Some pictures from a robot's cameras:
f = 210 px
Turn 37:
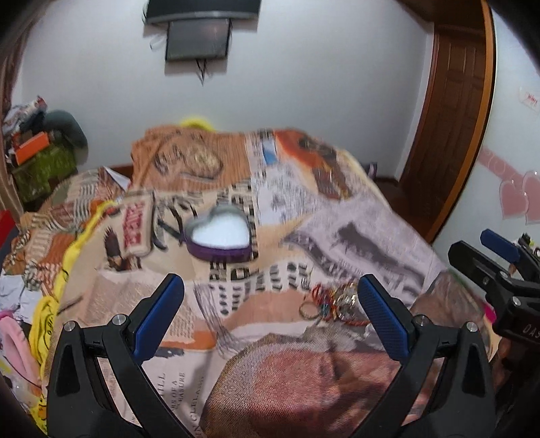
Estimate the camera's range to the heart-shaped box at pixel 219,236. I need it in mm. 295 millimeters or so.
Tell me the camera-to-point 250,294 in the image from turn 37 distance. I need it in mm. Maybe 216 millimeters.
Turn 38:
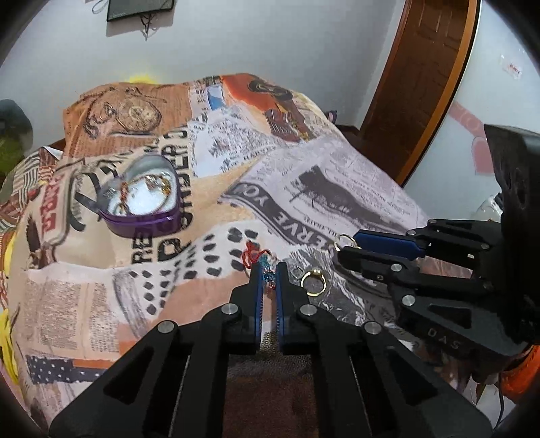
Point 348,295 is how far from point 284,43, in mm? Best guess: 1596 millimeters.
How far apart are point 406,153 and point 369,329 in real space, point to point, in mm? Best guess: 1979 millimeters.
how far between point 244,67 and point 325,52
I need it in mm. About 698 millimeters apart.
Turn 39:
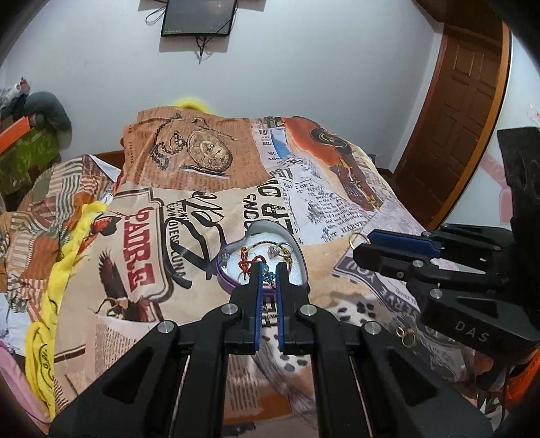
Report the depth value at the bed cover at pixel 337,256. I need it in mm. The depth is 265 millimeters.
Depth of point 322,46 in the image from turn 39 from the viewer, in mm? Maybe 1026 millimeters.
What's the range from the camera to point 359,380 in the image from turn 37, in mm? That's 114 millimeters.
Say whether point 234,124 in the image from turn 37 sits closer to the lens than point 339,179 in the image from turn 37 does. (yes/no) No
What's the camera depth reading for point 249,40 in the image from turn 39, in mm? 908 millimeters or so.
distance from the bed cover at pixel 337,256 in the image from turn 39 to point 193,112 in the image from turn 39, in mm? About 596 millimeters apart.
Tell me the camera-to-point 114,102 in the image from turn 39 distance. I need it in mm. The depth is 874 millimeters.
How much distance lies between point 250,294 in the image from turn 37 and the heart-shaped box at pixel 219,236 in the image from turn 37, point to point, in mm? Just about 111 millimeters.
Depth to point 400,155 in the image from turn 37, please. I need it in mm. Looks like 1897 millimeters.
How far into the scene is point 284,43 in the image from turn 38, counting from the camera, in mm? Estimated at 1083 millimeters.
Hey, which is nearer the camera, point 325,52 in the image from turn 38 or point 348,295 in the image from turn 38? The closer one is point 348,295 in the image from turn 38.
